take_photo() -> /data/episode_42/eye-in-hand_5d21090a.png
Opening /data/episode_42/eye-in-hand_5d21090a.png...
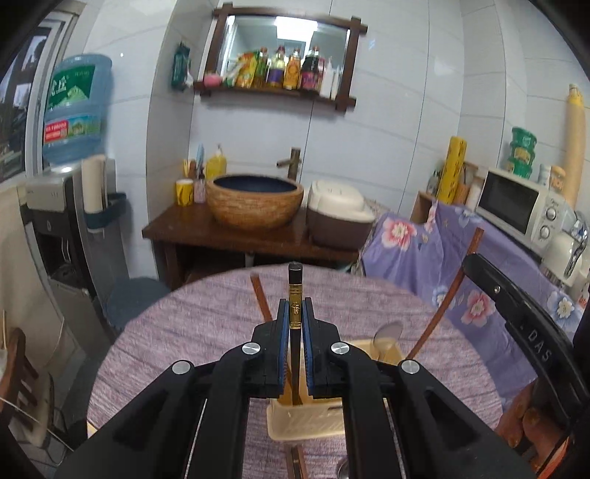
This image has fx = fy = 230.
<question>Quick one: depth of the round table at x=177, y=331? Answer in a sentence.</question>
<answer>The image puts the round table at x=177, y=331 at a depth of 35.5 centimeters.</answer>
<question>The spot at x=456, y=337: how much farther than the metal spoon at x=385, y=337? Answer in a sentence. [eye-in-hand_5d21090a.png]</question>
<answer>The extra depth of the spot at x=456, y=337 over the metal spoon at x=385, y=337 is 20.2 centimeters.</answer>
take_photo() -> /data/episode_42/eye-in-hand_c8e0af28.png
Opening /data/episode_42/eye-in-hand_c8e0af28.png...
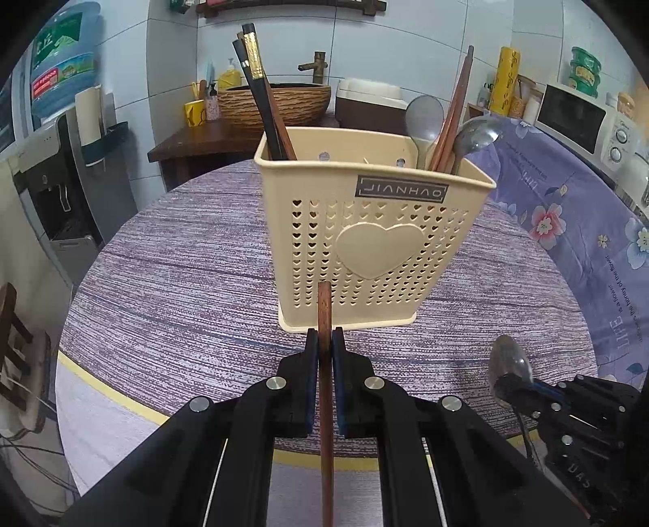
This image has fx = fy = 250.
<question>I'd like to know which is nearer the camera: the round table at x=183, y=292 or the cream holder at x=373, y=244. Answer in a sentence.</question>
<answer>The round table at x=183, y=292 and the cream holder at x=373, y=244 differ in depth, and the closer of them is the cream holder.</answer>
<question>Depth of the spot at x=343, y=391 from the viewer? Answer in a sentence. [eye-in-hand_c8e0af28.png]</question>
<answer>Seen from the camera, the spot at x=343, y=391 lies at a depth of 7.5 centimeters.</answer>
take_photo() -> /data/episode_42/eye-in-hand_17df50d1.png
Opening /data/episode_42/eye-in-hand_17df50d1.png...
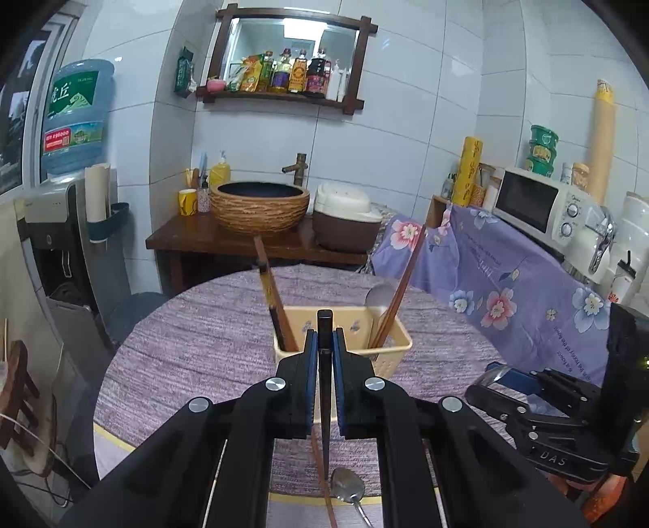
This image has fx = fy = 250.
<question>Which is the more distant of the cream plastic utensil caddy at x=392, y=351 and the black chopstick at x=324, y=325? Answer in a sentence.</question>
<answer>Between the cream plastic utensil caddy at x=392, y=351 and the black chopstick at x=324, y=325, the object deeper in the scene is the cream plastic utensil caddy.</answer>
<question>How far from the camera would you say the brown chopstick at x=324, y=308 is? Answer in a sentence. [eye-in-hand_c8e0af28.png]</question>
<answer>From the lens, the brown chopstick at x=324, y=308 is about 13.2 centimeters away.</answer>
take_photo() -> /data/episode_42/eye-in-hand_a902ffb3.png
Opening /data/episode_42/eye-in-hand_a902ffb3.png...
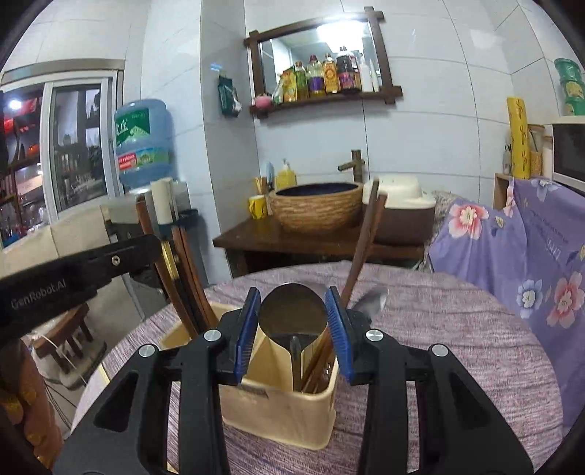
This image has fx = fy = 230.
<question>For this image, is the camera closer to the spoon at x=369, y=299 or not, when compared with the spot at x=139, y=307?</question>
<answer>yes</answer>
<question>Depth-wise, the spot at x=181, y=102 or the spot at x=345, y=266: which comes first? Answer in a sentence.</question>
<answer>Of the spot at x=181, y=102 and the spot at x=345, y=266, nearest the camera position is the spot at x=345, y=266.</answer>
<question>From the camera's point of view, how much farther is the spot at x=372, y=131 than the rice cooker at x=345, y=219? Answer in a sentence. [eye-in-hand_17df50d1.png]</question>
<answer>The spot at x=372, y=131 sits deeper in the scene than the rice cooker at x=345, y=219, by 31.2 centimeters.</answer>
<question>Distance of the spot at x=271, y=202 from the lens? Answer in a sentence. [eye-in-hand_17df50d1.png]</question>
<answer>Seen from the camera, the spot at x=271, y=202 lies at a depth of 74.9 centimeters.</answer>
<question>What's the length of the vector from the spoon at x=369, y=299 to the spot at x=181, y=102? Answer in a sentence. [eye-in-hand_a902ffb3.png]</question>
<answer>A straight line from the spoon at x=369, y=299 to the spot at x=181, y=102 would be 105.5 centimeters long.</answer>
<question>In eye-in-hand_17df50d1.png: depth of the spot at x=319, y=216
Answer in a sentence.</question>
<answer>Seen from the camera, the spot at x=319, y=216 lies at a depth of 77.1 centimeters.</answer>
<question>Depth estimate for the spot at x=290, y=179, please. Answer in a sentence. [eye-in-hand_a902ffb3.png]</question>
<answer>The spot at x=290, y=179 lies at roughly 110.5 centimeters from the camera.</answer>
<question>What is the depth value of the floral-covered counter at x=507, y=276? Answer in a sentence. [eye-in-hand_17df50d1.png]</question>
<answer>The estimated depth of the floral-covered counter at x=507, y=276 from the camera is 71.2 centimeters.</answer>
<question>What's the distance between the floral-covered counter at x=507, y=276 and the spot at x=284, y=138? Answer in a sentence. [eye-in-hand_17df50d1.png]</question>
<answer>The actual distance between the floral-covered counter at x=507, y=276 and the spot at x=284, y=138 is close to 108.8 centimeters.</answer>
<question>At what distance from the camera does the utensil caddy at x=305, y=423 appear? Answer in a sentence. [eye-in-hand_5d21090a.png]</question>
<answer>The range from the camera to the utensil caddy at x=305, y=423 is 18.4 centimeters.</answer>
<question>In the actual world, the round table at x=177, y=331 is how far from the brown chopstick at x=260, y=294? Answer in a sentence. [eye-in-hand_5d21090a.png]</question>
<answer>The real-world distance between the round table at x=177, y=331 and the brown chopstick at x=260, y=294 is approximately 27.9 centimeters.</answer>
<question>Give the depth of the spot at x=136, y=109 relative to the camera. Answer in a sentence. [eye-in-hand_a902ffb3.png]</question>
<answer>The camera depth at the spot at x=136, y=109 is 63.9 centimeters.</answer>
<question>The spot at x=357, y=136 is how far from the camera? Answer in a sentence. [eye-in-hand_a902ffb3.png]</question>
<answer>The spot at x=357, y=136 has a depth from the camera of 96.6 centimeters.</answer>
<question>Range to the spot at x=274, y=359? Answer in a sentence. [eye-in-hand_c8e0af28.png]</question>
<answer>In camera coordinates, the spot at x=274, y=359 has a depth of 19.5 centimeters.</answer>
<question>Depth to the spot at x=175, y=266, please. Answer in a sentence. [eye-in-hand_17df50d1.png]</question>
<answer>The estimated depth of the spot at x=175, y=266 from the camera is 77.7 centimeters.</answer>
